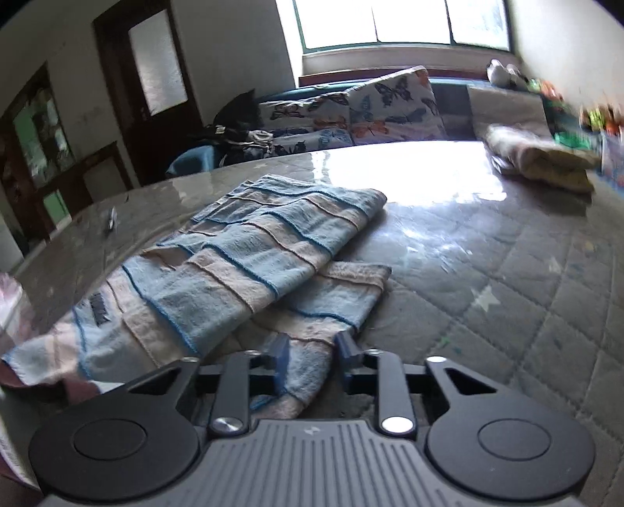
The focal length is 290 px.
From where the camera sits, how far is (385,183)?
339 millimetres

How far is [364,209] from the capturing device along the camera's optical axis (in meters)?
0.258

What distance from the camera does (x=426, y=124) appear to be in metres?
1.513

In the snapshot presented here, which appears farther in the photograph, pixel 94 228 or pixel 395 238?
pixel 94 228

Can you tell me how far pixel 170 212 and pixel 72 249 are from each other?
0.236 meters

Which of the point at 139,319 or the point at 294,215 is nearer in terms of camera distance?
the point at 139,319

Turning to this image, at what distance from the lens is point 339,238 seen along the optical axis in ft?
0.763

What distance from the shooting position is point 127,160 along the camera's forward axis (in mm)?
2258

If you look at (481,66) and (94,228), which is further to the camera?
(481,66)

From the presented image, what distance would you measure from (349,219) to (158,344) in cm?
18.4

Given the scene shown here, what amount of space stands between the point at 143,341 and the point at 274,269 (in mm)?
91

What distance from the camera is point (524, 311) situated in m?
0.156

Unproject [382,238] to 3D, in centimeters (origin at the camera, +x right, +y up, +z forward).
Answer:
(6.1, 2.8, 24.9)

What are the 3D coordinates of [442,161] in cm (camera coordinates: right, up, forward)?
(19.3, 16.3, 37.9)

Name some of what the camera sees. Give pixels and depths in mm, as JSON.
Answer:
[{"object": "pants", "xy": [250, 257], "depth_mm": 182}]

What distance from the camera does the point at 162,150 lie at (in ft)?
7.538

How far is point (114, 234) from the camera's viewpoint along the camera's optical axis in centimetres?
39.4

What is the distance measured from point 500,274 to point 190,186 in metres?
0.499
